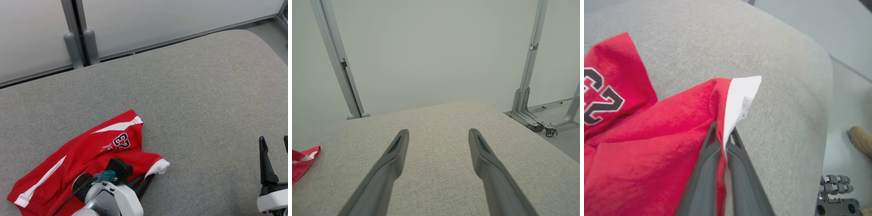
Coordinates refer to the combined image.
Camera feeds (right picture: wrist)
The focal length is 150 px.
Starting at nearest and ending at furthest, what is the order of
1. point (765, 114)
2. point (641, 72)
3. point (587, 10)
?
point (641, 72)
point (765, 114)
point (587, 10)

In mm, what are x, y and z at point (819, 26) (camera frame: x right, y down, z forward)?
(585, -519, 942)

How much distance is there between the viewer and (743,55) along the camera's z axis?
10.52 inches

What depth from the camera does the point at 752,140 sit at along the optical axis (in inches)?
6.99

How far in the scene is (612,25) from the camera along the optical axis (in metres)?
0.237

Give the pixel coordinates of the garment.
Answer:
(624, 143)

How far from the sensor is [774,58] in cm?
28.9

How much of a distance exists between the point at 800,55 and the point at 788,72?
0.267 ft

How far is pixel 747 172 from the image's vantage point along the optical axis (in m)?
0.065

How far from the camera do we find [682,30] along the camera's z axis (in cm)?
26.6

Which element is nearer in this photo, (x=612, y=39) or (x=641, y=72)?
(x=612, y=39)

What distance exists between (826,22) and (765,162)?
1136 mm

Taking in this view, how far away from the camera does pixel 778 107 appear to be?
0.725 feet

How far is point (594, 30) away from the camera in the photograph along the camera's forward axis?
0.724 ft

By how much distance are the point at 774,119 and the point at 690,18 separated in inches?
10.21

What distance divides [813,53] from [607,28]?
0.414 metres

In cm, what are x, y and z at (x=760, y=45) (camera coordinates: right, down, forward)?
(6.6, -12.6, 30.3)
